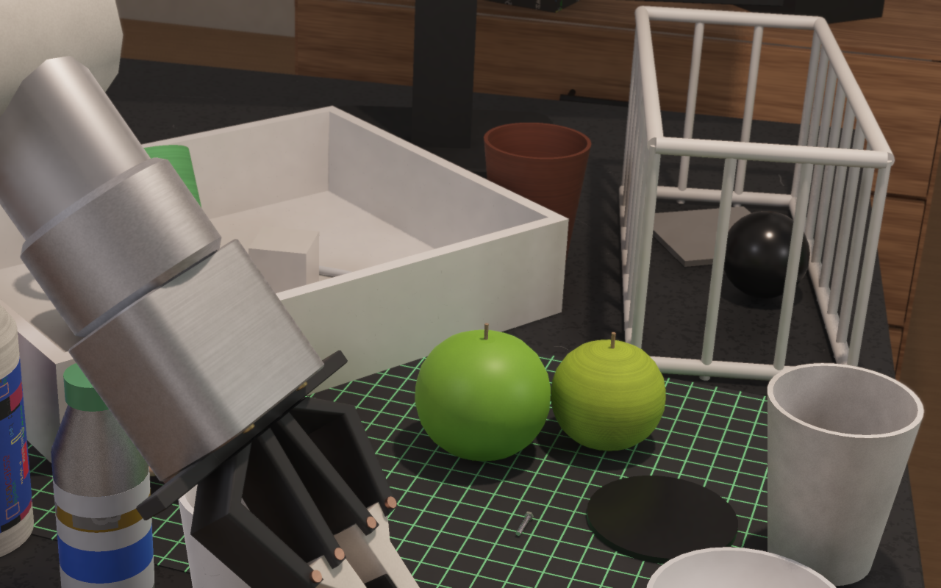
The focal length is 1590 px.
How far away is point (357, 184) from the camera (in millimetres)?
1336

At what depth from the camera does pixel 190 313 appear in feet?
1.833

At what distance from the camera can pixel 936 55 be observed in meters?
1.823

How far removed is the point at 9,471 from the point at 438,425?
0.818 feet

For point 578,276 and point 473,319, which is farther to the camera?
point 578,276

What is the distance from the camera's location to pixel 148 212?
0.556 metres

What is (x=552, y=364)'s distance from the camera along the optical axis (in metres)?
1.103

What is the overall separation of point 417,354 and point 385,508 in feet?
1.632

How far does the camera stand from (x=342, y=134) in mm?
1336

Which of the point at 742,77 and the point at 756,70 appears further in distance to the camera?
the point at 742,77

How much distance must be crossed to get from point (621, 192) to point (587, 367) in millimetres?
431

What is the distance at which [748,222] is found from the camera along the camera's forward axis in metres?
1.195

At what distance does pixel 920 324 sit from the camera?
10.375 feet

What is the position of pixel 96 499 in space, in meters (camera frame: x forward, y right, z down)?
(0.779, -0.183, 0.101)

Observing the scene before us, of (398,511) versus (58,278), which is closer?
(58,278)

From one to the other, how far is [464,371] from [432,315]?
0.517ft

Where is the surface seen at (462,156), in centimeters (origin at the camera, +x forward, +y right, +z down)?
(144.7, -0.8, -12.5)
